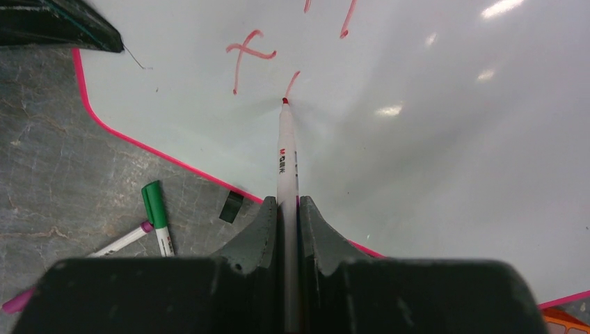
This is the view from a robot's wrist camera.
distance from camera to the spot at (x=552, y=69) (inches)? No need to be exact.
5
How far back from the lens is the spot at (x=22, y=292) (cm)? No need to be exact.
27
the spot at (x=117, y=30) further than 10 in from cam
no
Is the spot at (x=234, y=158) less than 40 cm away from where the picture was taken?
yes
